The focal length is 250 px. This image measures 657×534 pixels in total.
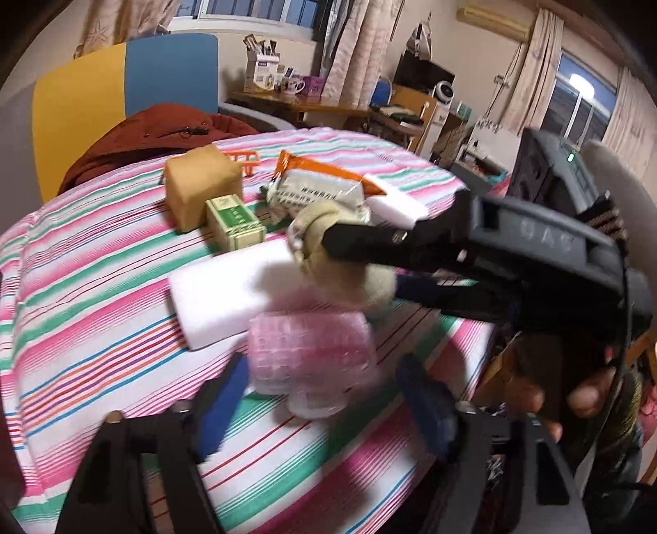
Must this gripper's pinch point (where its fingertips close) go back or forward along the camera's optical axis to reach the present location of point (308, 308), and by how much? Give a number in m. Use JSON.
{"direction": "forward", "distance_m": 0.057}

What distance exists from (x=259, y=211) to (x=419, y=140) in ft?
6.658

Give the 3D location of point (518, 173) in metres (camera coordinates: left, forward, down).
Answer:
(-0.137, 0.124, -0.079)

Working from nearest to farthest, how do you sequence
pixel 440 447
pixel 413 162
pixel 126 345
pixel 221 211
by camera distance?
pixel 440 447 < pixel 126 345 < pixel 221 211 < pixel 413 162

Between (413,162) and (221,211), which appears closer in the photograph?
(221,211)

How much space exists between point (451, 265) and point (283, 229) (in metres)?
0.195

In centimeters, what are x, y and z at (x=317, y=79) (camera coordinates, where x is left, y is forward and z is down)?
(3.2, 103.6, -112.8)

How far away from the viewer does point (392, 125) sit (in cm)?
140.7

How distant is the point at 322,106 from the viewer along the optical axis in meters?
0.843

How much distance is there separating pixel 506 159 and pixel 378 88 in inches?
60.32

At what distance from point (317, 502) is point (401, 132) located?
77.56 inches

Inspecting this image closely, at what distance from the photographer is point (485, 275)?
8.1cm

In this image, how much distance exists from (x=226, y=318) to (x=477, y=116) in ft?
10.165

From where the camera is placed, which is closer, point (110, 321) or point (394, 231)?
point (394, 231)

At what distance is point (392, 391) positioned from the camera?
152mm

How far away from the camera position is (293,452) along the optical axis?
11.5cm

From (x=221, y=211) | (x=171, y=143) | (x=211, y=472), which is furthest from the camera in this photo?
(x=171, y=143)

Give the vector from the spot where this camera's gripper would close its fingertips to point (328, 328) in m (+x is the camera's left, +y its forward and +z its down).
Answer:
(-0.003, 0.003, -0.012)

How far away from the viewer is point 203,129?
14.23 inches

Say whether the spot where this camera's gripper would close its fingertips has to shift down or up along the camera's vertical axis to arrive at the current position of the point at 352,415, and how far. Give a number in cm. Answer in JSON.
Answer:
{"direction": "down", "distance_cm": 4.2}

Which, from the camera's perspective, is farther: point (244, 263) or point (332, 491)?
point (244, 263)

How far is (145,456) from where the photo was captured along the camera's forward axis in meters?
0.089

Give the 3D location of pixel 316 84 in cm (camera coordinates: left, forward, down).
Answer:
(3.8, 105.4, -110.2)

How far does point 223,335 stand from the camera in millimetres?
152

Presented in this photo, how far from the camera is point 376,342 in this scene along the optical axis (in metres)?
0.175

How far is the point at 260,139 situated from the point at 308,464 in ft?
1.749

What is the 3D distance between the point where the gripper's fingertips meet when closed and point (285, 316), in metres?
0.028
